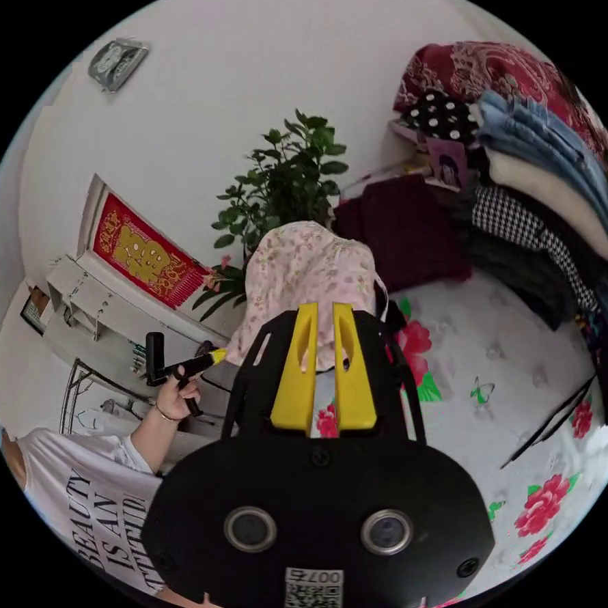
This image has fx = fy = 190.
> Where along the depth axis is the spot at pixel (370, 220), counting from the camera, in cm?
Around 65 centimetres.
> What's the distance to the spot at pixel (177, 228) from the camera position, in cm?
Approximately 120 centimetres.
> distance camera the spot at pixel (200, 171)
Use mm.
Maybe 898 millimetres.
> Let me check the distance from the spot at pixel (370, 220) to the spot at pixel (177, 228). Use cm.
The distance is about 133 centimetres.
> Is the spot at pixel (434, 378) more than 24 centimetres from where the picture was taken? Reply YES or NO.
YES
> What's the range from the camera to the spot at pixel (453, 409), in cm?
That's 40 centimetres.
